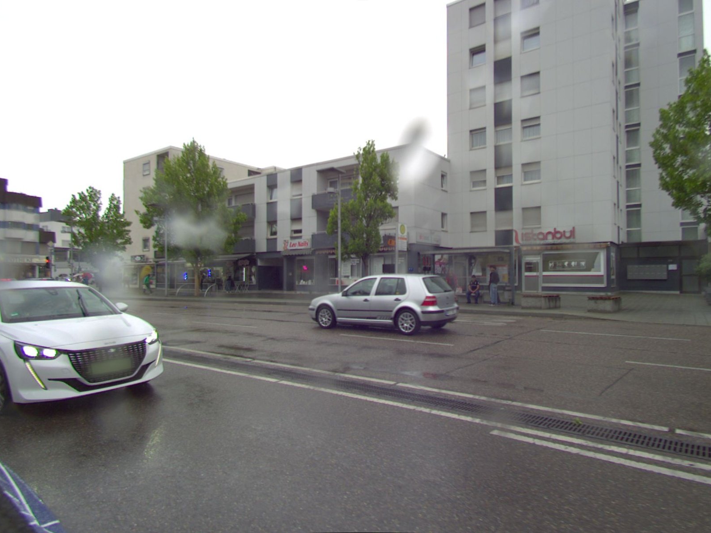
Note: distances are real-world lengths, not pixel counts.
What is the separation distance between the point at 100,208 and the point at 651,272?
44632 mm

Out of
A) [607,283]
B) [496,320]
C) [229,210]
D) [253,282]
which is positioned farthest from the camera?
[253,282]

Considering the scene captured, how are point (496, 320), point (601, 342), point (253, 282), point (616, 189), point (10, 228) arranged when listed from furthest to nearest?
point (10, 228) → point (253, 282) → point (616, 189) → point (496, 320) → point (601, 342)

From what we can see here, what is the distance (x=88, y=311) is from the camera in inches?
260

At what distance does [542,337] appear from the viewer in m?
9.40

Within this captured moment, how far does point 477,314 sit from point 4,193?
87.0 m

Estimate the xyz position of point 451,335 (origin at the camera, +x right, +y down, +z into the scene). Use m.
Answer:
(2.21, 1.53, 10.12)

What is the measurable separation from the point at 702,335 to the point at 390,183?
15.9 m

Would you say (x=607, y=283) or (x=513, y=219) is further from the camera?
(x=513, y=219)

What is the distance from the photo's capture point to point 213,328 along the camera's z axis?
12.4 meters

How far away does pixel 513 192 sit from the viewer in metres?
28.2

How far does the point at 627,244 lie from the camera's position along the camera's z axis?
2697 centimetres

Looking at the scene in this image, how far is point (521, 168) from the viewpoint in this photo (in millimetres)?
28156

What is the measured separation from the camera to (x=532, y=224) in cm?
2768

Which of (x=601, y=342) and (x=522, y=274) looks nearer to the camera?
(x=601, y=342)

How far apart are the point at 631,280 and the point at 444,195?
13050mm

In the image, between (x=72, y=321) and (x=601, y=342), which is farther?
(x=601, y=342)

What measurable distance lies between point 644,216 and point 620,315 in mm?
21047

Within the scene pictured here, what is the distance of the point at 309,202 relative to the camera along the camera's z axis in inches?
1267

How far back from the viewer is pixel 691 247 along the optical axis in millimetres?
26110

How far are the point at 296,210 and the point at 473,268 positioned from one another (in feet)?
44.0

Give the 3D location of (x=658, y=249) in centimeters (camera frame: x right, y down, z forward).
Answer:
(1881, -103, 2706)

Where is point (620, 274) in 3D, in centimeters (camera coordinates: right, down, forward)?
(1711, 48, 2823)
